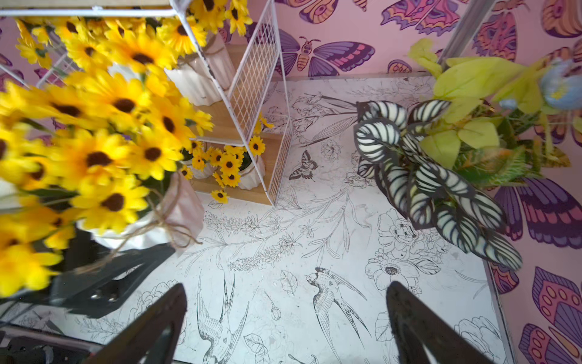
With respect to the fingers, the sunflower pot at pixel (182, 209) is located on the left.
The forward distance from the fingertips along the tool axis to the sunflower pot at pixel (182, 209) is eleven centimetres.
